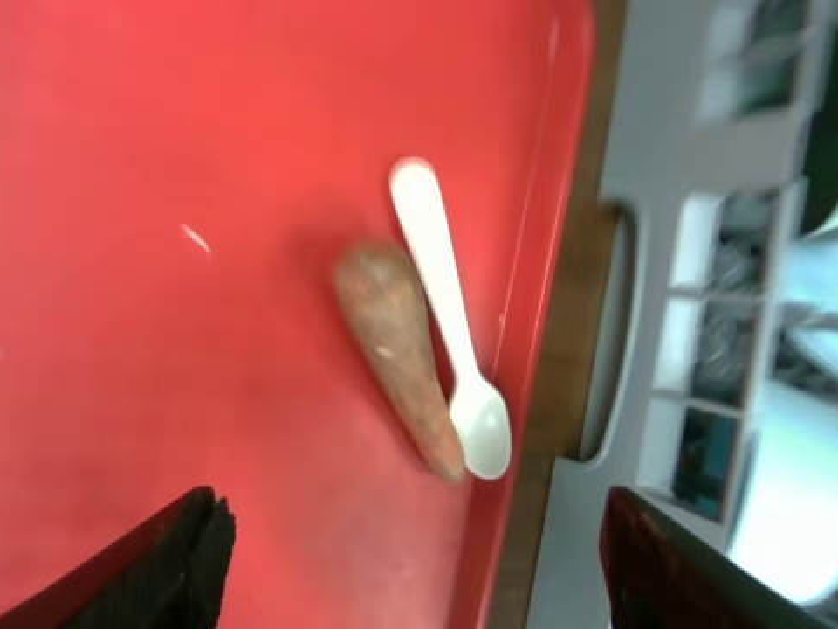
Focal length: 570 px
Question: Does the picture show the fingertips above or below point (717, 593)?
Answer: Above

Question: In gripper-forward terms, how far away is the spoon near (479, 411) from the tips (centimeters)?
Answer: 15.9

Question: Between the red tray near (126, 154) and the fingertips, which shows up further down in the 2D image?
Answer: The fingertips

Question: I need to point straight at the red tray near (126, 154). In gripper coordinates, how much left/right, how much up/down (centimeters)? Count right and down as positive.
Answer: [-10.1, -3.6]

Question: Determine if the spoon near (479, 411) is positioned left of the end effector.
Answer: No

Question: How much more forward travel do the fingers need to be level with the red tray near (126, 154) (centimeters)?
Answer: 13.2

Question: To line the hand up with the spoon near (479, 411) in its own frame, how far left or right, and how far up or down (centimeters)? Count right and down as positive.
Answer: [3.1, 9.2]

